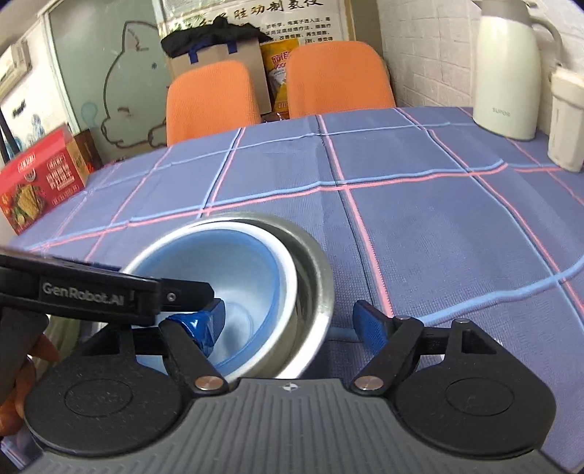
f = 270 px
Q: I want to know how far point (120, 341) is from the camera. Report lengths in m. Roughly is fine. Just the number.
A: 0.07
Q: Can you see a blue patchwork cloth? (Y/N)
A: N
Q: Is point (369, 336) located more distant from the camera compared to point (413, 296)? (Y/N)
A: N
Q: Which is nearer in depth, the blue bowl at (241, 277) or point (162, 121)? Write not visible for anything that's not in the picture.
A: blue bowl at (241, 277)
